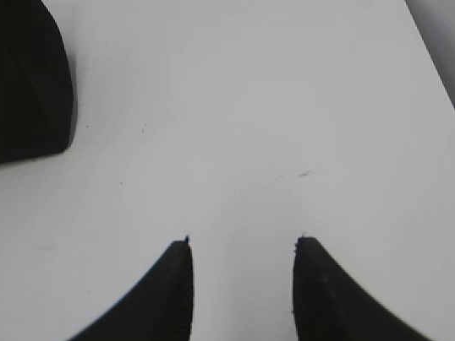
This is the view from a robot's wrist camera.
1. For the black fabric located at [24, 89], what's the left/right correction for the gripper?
18.2 cm left.
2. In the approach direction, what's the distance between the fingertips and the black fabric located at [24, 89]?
Still 26.2 cm.
